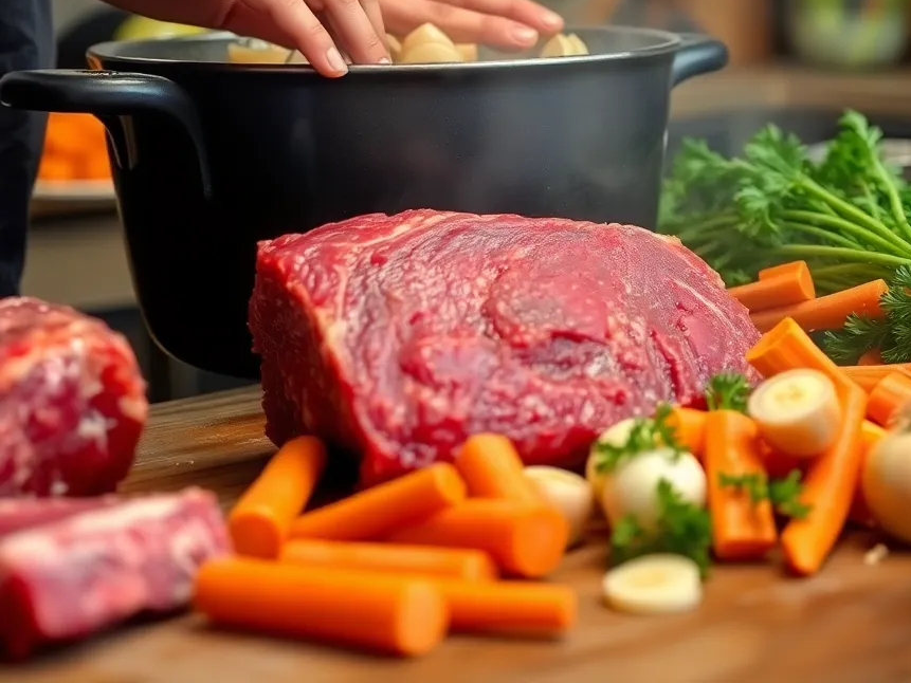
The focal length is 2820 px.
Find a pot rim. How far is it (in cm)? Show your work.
Position in the image: (386, 68)
Edges: (87, 55), (711, 38)
Size in pixels = √((711 - 87)² + (55 - 38)²) = 624 px
Real size ≈ 29.0 cm
Depth = focal length · real size / size in pixels = 2820 · 29.0 / 624 = 131.1 cm
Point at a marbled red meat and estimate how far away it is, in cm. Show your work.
Position in the image: (484, 332)
Edges: (254, 340), (752, 328)
Size in pixels = √((752 - 254)² + (340 - 328)²) = 498 px
Real size ≈ 21.2 cm
Depth = focal length · real size / size in pixels = 2820 · 21.2 / 498 = 120.0 cm
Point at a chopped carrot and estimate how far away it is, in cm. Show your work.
Position in the image: (323, 605)
Edges: (195, 586), (447, 621)
Size in pixels = √((447 - 195)² + (621 - 586)²) = 254 px
Real size ≈ 9.3 cm
Depth = focal length · real size / size in pixels = 2820 · 9.3 / 254 = 103.3 cm
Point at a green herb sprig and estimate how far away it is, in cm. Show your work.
Position in the image: (667, 533)
Edges: (611, 540), (710, 525)
Size in pixels = √((710 - 611)² + (540 - 525)²) = 100 px
Real size ≈ 3.9 cm
Depth = focal length · real size / size in pixels = 2820 · 3.9 / 100 = 110.0 cm
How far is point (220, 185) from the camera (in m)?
1.309
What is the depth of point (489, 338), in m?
1.190
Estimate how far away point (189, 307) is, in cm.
133.8
